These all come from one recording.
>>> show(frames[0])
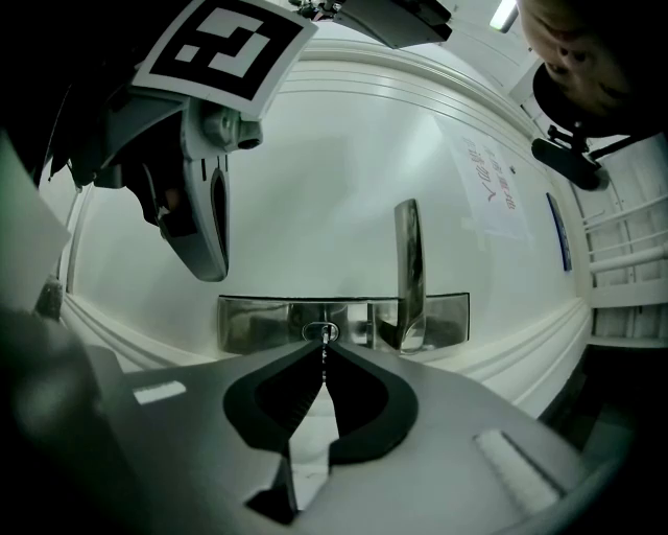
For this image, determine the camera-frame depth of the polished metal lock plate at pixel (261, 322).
Close to 16.3 cm.

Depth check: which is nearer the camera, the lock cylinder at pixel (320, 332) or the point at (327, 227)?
Pretty sure it's the lock cylinder at pixel (320, 332).

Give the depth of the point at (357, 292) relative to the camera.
Estimated at 18.1 cm.

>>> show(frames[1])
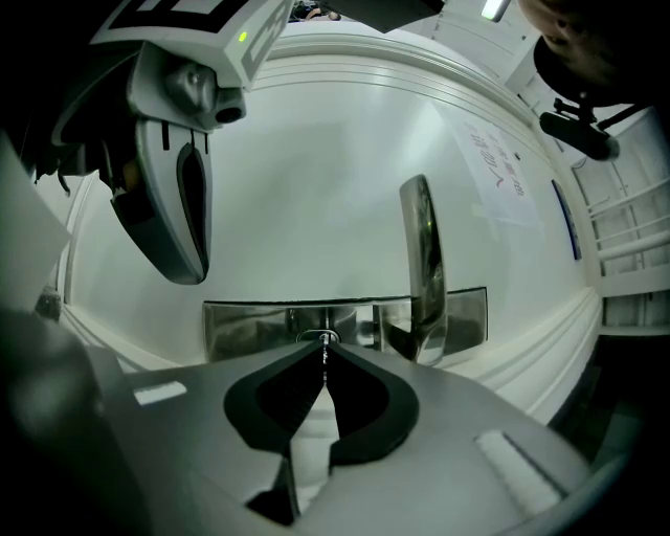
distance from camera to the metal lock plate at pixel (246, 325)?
It's about 14.2 cm away.

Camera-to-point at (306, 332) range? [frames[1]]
14.1 cm, roughly.

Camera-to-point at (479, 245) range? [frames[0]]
Maybe 20.1 cm.

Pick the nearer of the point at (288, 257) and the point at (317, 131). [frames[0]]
It's the point at (288, 257).

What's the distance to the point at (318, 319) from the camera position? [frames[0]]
The camera is 16.6 cm from the point at (318, 319).

